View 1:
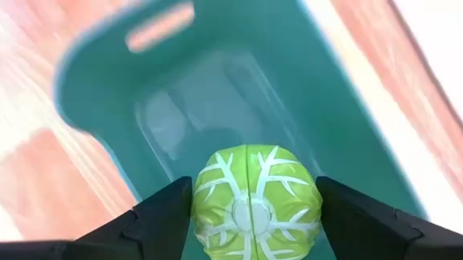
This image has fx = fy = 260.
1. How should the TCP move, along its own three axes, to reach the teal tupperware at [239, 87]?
That's 0.7cm to the left, 3.6cm up and 5.7cm forward.
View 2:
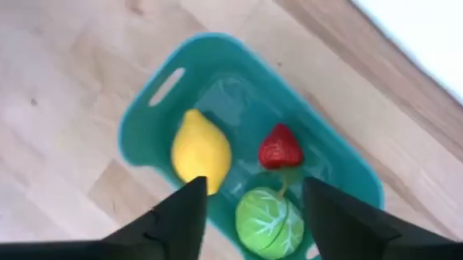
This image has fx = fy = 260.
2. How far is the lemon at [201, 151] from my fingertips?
The fingertips are 6.6cm from the lemon at [201, 151].
